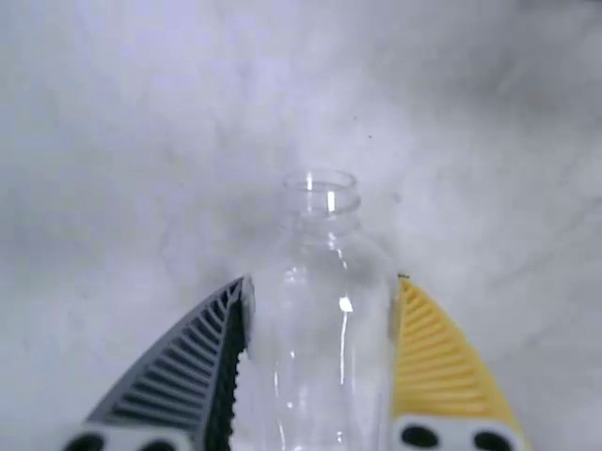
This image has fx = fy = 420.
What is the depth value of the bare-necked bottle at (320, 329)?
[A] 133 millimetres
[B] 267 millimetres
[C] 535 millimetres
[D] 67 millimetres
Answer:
A
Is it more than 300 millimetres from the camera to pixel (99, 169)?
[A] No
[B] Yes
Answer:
A
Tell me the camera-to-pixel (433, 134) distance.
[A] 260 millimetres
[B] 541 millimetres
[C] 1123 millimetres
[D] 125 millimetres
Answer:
D
